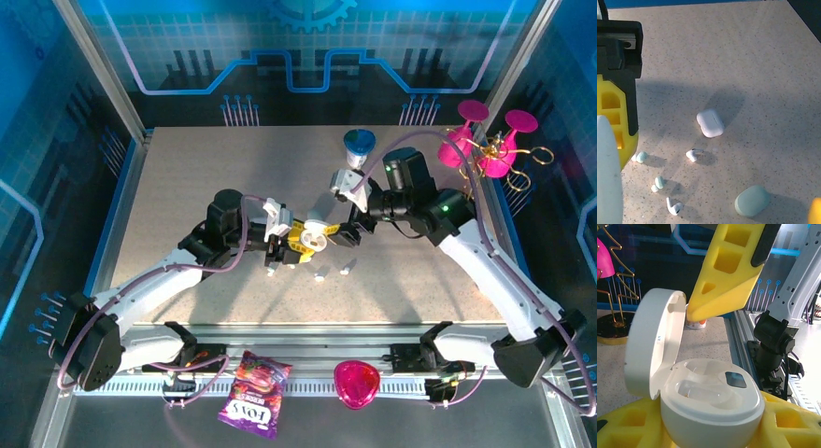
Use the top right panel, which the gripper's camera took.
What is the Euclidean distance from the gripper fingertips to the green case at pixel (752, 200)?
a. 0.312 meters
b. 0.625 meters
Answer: a.
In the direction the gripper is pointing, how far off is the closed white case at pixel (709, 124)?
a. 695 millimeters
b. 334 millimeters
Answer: b.
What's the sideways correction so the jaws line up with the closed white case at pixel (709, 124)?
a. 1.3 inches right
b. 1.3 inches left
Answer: a.
